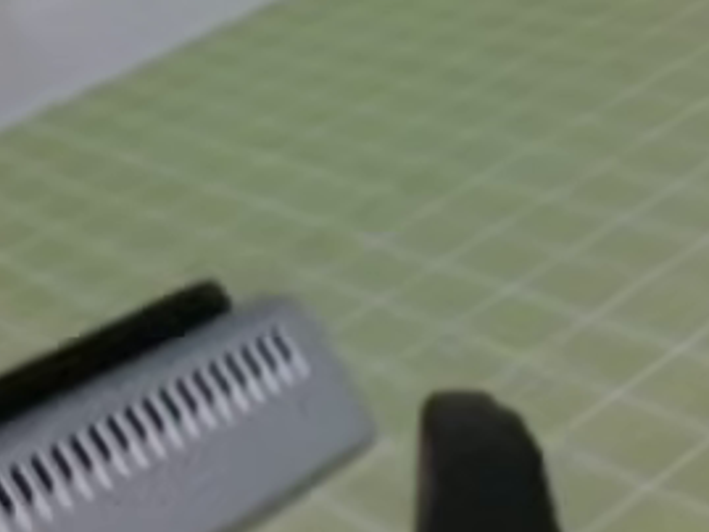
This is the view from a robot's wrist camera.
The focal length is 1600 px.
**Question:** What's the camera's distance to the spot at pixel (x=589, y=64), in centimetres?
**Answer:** 92.6cm

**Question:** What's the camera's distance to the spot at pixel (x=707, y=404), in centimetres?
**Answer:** 61.4cm

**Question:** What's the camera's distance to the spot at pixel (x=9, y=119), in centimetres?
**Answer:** 104.1cm

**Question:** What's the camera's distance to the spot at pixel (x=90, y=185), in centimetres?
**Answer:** 90.6cm

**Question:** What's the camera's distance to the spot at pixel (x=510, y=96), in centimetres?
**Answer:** 90.5cm

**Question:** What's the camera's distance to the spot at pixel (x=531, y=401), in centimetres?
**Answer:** 63.4cm

